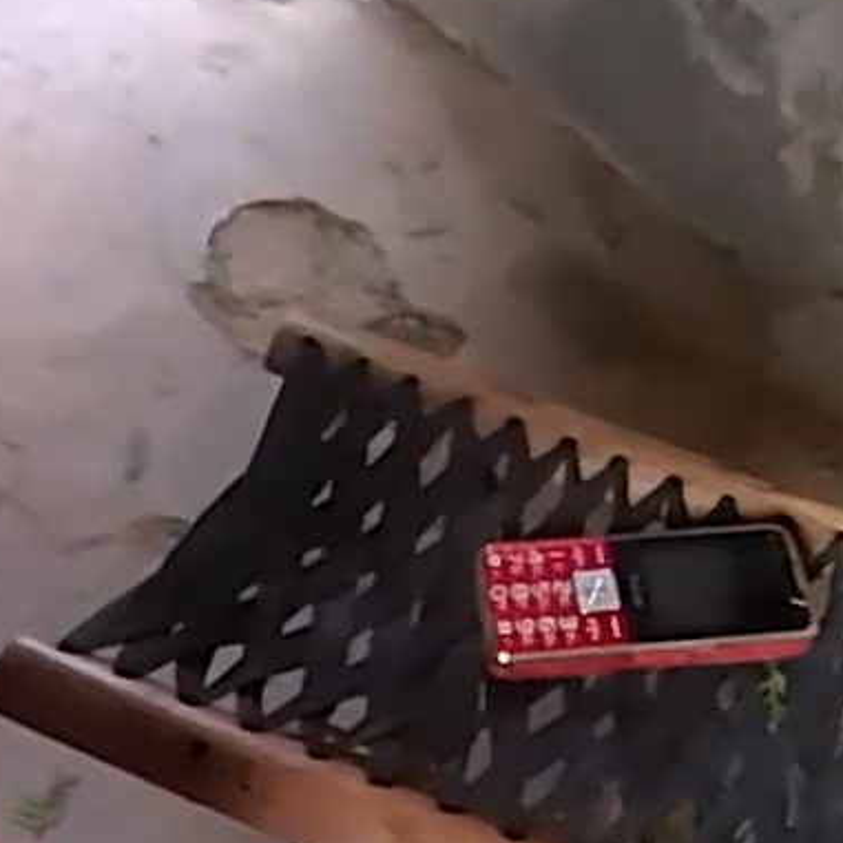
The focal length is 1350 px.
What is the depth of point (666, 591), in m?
0.51
